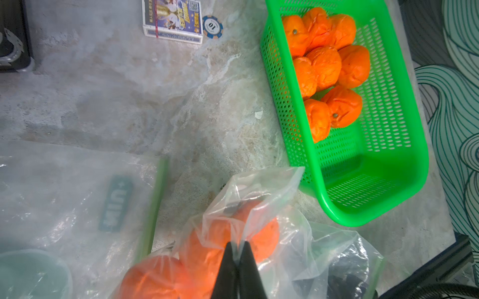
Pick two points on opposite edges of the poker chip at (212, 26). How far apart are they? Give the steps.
Physical span ≈ 4.2 cm
Opposite edges: (212, 16), (213, 38)
Span in pixels = √((213 - 212)² + (38 - 16)²) = 22 px
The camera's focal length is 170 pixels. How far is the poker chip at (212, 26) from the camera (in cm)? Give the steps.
Depth = focal length × physical span / span in pixels = 170 × 4.2 / 22 = 32.5 cm
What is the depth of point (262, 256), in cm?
10.0
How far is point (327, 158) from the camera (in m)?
0.350
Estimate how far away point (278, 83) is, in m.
0.283
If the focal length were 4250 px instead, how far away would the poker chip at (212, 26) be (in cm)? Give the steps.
Depth = focal length × physical span / span in pixels = 4250 × 4.2 / 22 = 811.4 cm
